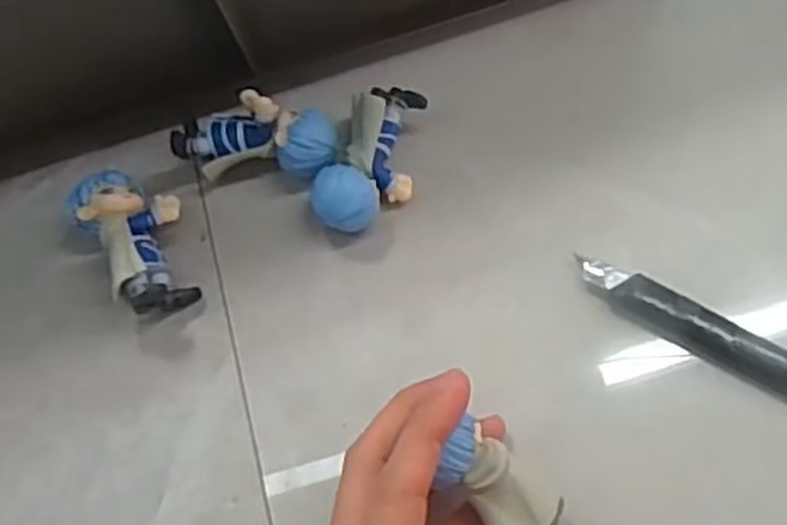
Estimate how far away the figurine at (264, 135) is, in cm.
36.4
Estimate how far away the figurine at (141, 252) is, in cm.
35.1
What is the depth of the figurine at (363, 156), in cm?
36.5
